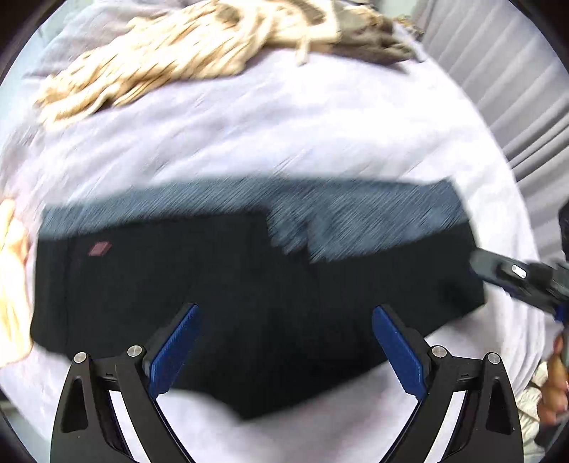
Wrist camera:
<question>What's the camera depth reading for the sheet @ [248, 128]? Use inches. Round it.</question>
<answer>9 in.</answer>
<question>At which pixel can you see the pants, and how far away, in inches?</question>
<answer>[198, 284], 7 in</answer>
